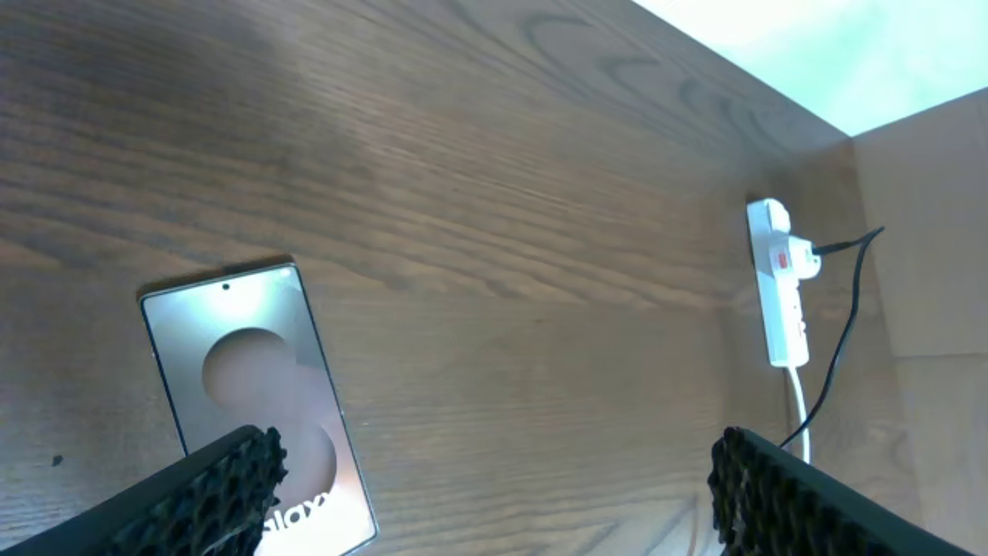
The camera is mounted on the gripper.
Only counting the approach direction, the phone seen at (247, 371) is forward of the fingertip plane by 0.140m.
To center on the phone seen at (247, 371), the arm must translate left.
